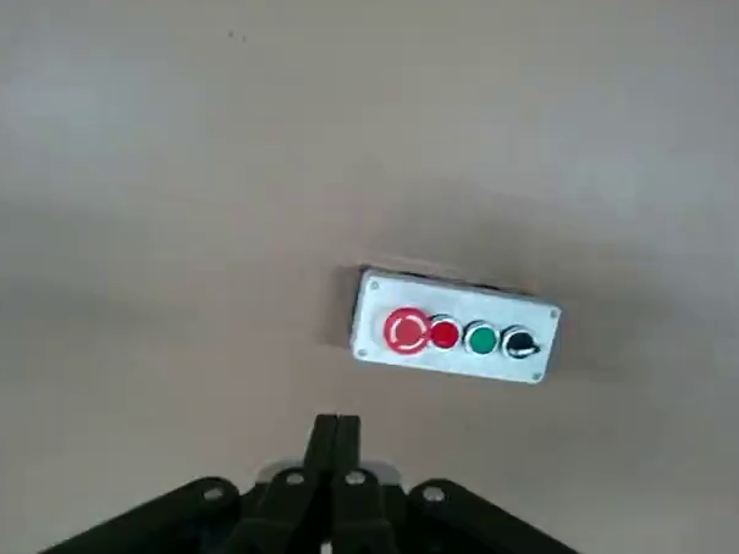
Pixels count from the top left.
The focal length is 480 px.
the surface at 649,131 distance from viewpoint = 449 millimetres
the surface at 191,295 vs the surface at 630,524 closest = the surface at 191,295
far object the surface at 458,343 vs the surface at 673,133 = the surface at 673,133
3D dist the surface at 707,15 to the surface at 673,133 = 104 millimetres
